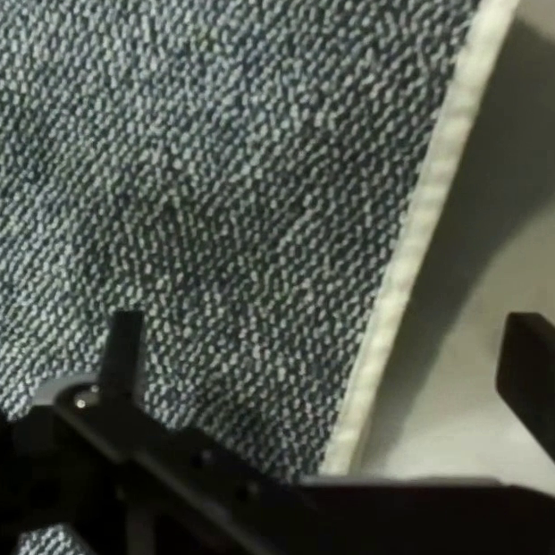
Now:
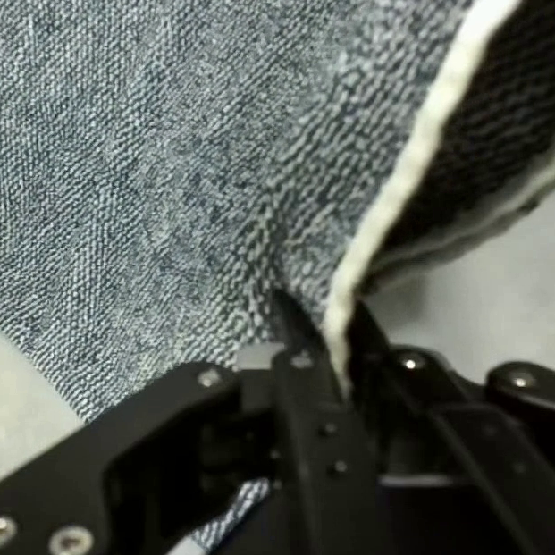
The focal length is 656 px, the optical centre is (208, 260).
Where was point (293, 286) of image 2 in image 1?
moved
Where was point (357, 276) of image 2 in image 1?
moved
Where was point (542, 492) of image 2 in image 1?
on the gripper
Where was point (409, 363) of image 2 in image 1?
on the gripper
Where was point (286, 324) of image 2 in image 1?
on the gripper
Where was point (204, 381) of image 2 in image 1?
on the gripper
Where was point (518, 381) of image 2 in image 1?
on the gripper
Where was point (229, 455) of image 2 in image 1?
on the gripper
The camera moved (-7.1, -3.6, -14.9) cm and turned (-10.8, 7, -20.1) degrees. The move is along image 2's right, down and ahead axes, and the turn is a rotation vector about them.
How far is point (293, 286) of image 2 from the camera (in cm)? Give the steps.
Same point in image 1: it moved, so can't triangulate
Estimated depth ≈ 16.6 cm
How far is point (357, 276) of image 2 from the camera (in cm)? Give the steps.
Same point in image 1: it moved, so can't triangulate
Estimated depth ≈ 15.3 cm
